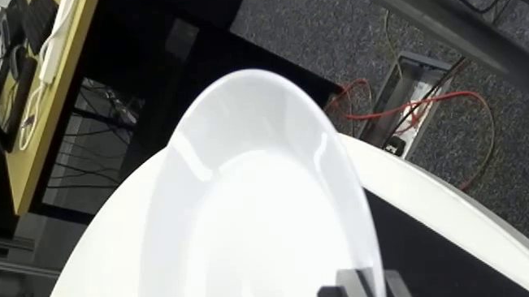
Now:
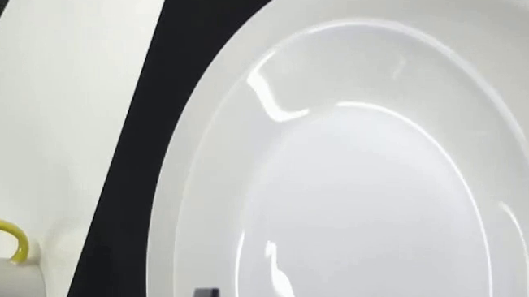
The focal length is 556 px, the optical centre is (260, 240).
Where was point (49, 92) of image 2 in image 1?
[124, 279]
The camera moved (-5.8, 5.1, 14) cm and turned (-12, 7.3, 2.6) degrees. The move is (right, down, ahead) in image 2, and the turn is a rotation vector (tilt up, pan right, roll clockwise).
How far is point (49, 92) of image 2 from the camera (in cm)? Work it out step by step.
In image 1: (124, 279)
Lens distortion: small
With the camera's turn undone = (124, 279) rotated by (12, -7.3, -2.6) degrees = (44, 169)
Disparity in y = 169 − 92 = 77 px
Pixels from centre = 169 − 240 = -71 px
Depth = (focal length × move down − pixels from centre × move ahead) / disparity = (556 × 5.1 − (-71) × 14) / 77 = (2835.6 − (-994)) / 77 = 3829.6 / 77 = 49.7 cm
